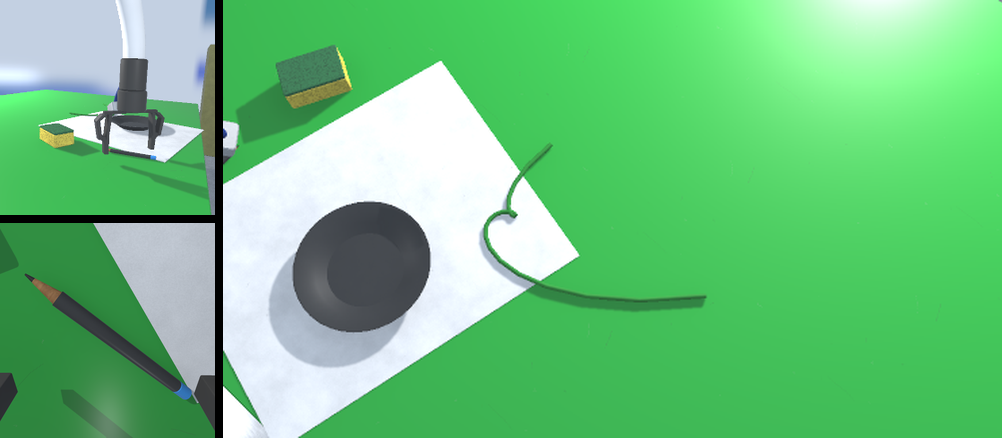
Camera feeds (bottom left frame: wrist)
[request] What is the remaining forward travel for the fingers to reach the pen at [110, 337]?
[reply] 1.0 cm
